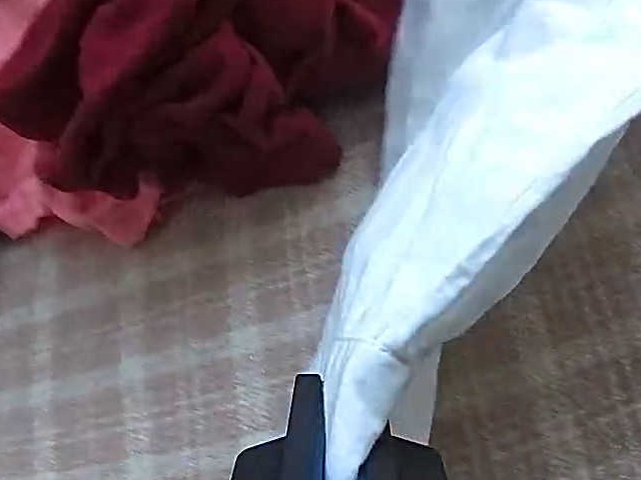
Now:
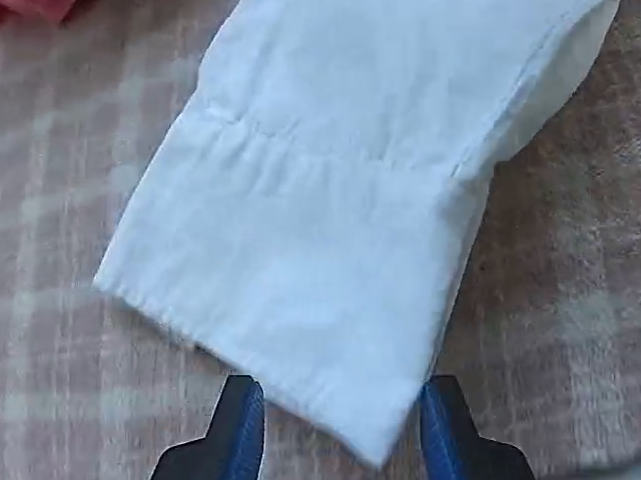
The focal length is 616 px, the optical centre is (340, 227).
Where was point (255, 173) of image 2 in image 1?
hidden
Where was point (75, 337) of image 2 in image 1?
out of view
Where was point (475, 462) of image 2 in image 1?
on the gripper
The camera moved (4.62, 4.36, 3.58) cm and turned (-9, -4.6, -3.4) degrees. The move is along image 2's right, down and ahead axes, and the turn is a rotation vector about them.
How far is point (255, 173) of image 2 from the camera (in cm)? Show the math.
In image 1: hidden, so can't triangulate
Depth by eye ≈ 16.4 cm
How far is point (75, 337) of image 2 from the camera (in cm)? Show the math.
In image 1: out of view, so can't triangulate
Depth by eye ≈ 18.8 cm
